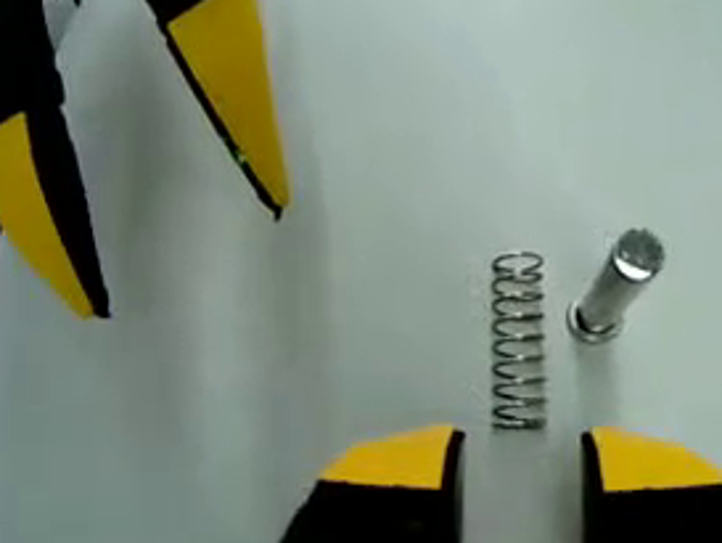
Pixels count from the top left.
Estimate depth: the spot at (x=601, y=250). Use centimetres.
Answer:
16.4
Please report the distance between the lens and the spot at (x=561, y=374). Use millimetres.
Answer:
156
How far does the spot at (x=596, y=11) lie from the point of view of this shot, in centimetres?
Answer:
19.5
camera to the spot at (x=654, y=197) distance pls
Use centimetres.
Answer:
16.6
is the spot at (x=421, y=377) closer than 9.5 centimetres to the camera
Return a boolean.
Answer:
false
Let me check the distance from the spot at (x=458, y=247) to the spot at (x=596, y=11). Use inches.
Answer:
4.6
